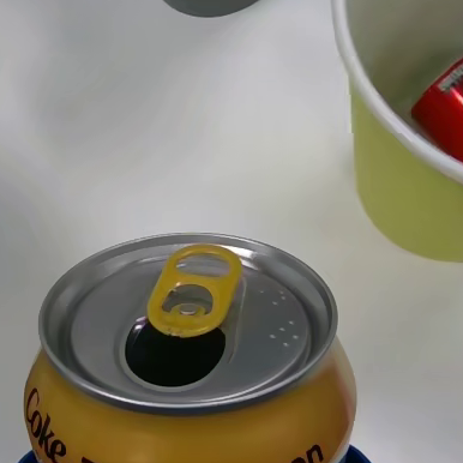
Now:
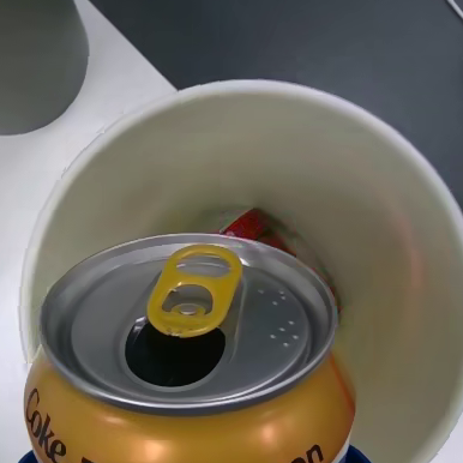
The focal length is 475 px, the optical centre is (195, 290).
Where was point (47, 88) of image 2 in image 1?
out of view
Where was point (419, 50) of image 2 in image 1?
out of view
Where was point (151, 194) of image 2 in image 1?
out of view
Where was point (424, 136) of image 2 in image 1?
out of view
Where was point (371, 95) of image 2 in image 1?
out of view
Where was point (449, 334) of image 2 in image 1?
out of view
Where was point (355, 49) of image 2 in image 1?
out of view
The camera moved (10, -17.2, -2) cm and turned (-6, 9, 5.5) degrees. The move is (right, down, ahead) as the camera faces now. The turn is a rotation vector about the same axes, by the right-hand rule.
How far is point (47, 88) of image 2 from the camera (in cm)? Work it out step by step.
In image 1: out of view, so can't triangulate
Depth by eye ≈ 40.8 cm
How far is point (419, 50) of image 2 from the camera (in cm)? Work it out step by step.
In image 1: out of view, so can't triangulate
Depth by eye ≈ 108.4 cm
